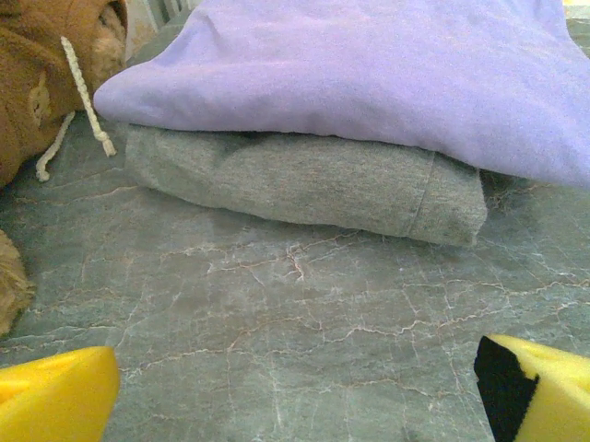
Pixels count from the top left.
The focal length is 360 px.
> Compare the depth of the lavender shirt seen at 369,83 and the spot at 547,221. Which is farther?
spot at 547,221
> What's the camera depth reading for the orange plush toy seen at 46,83 (mm)? Just the number.
235
> i need the depth for the spot at 294,307
In mm, please. Just the number.
173
> Quick one: depth of the spot at 349,299 (mm)? Just the number.
172
> Depth comparison between the spot at 275,252 and the spot at 96,355: which is farther?
spot at 275,252
> So how far away from us is the spot at 231,50 in this picture (mm)? Just the number.
202
